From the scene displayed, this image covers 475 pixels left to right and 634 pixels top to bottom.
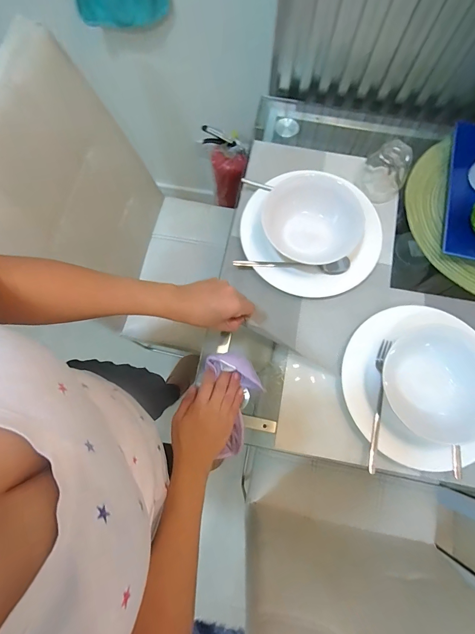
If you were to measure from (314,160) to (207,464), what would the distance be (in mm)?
573

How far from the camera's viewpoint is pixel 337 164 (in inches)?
23.62

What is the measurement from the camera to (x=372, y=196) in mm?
588

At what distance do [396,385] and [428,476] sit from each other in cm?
13.9

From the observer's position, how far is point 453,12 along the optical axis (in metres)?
0.481

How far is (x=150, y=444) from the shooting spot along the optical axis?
0.397 meters

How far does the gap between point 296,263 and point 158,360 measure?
811 millimetres

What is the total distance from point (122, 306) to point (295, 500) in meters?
0.677

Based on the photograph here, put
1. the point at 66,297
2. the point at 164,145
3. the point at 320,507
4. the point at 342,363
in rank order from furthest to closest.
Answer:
the point at 164,145
the point at 320,507
the point at 342,363
the point at 66,297

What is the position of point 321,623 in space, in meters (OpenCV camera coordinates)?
(0.117, 0.428, 0.427)

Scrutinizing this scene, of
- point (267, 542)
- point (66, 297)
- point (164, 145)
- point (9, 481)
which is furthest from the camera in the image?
point (164, 145)

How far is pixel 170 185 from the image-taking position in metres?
1.292

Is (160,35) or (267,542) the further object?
(160,35)

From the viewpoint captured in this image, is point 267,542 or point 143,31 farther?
point 143,31

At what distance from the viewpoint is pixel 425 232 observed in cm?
55.9

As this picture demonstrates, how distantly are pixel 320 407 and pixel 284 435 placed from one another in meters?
0.074

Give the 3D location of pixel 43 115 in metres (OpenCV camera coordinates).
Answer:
(-0.351, -0.364, 0.553)

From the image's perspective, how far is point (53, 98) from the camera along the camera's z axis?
539 mm

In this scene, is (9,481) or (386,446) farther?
(386,446)

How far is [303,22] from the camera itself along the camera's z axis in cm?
53.0

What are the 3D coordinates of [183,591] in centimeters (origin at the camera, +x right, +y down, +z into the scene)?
(-5.8, 29.3, 32.7)

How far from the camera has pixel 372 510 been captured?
0.732 meters

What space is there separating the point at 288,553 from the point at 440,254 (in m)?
0.602
